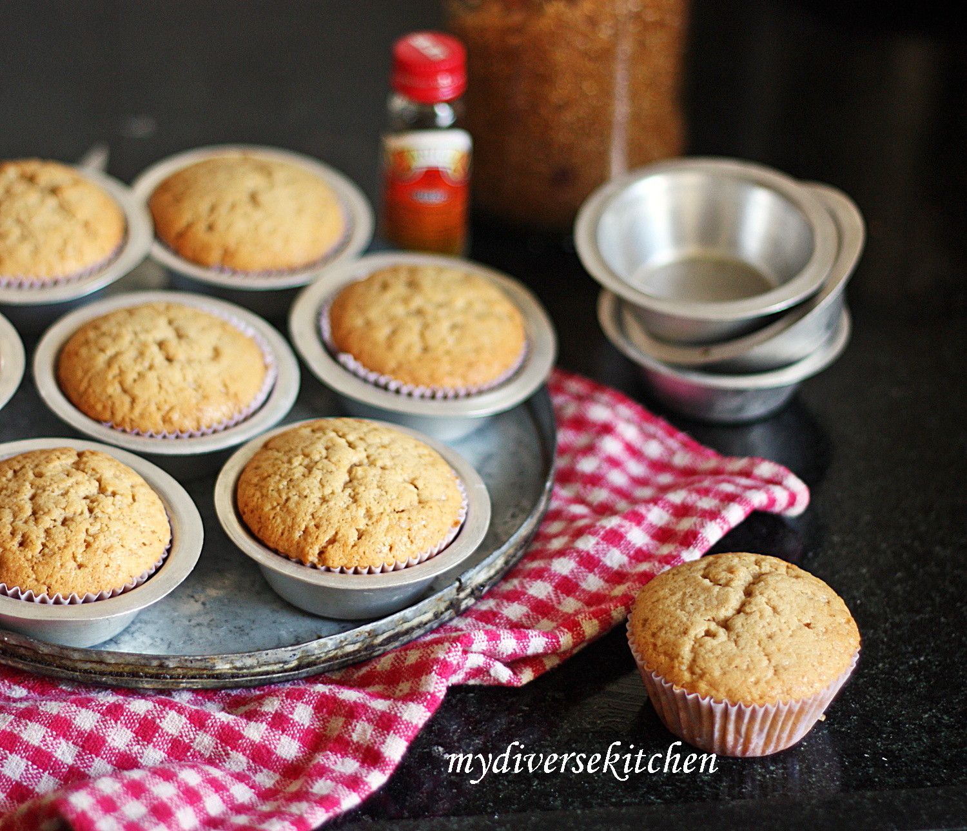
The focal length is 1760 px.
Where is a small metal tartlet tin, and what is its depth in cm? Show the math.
Position in the image: (354, 585)
Opposite edges: (232, 541), (476, 548)
Span in pixels = √((476 - 232)² + (548 - 541)²) = 244 px
Real span ≈ 7.2 cm
Distance from the camera = focal length × real span / span in pixels = 1760 × 7.2 / 244 = 51.9 cm
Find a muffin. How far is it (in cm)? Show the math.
Position in the image: (742, 650)
Opposite edges: (630, 637), (854, 664)
Span in pixels = √((854 - 630)² + (664 - 637)²) = 226 px
Real span ≈ 6.3 cm
Distance from the camera = focal length × real span / span in pixels = 1760 × 6.3 / 226 = 49.1 cm
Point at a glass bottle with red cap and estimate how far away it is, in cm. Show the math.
Position in the image: (425, 146)
Opposite edges: (425, 251), (427, 32)
Span in pixels = √((427 - 425)² + (251 - 32)²) = 219 px
Real span ≈ 8.1 cm
Distance from the camera = focal length × real span / span in pixels = 1760 × 8.1 / 219 = 65.1 cm
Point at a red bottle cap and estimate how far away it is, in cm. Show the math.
Position in the image: (429, 67)
Opposite edges: (392, 59), (466, 75)
Span in pixels = √((466 - 392)² + (75 - 59)²) = 76 px
Real span ≈ 2.7 cm
Distance from the camera = focal length × real span / span in pixels = 1760 × 2.7 / 76 = 62.5 cm
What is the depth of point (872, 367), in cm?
67.4
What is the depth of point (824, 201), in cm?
63.6
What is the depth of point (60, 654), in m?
0.503
